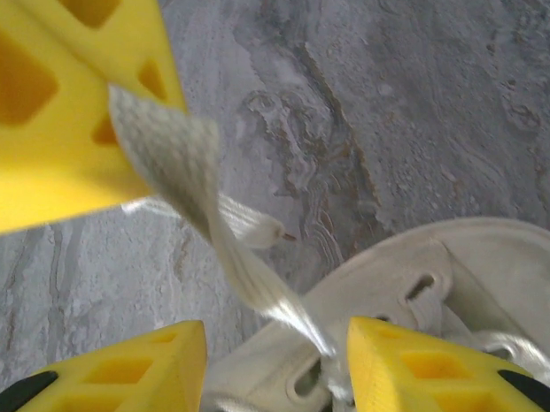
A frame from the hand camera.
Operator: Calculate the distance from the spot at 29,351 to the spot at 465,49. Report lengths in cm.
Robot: That's roughly 39 cm.
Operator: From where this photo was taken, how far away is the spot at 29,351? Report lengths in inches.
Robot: 10 in, roughly.
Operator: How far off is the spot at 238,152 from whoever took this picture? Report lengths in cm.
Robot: That's 27 cm.
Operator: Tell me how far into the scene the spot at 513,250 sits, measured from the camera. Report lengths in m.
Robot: Depth: 0.15 m.
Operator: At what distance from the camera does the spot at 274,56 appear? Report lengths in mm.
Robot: Looks like 302 mm.
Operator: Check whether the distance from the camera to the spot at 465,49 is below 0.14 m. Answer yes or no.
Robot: no
